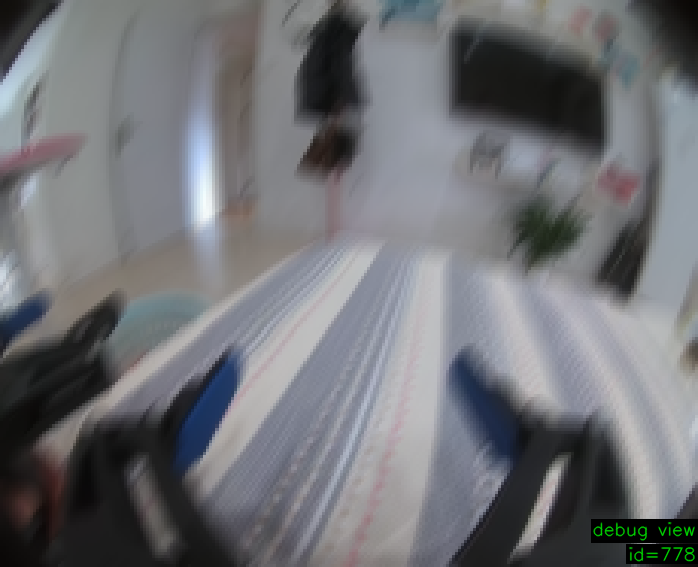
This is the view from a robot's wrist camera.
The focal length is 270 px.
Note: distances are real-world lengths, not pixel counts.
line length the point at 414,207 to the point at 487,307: 1.4 metres
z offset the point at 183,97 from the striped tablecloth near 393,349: 1.3 metres
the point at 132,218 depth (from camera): 1.5 metres
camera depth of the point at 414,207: 1.6 metres
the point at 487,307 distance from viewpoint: 0.3 metres
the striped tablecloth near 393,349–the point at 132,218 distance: 2.1 metres
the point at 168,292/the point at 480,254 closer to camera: The point at 168,292
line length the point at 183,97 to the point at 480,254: 2.7 metres
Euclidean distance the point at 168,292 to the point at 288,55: 1.7 metres
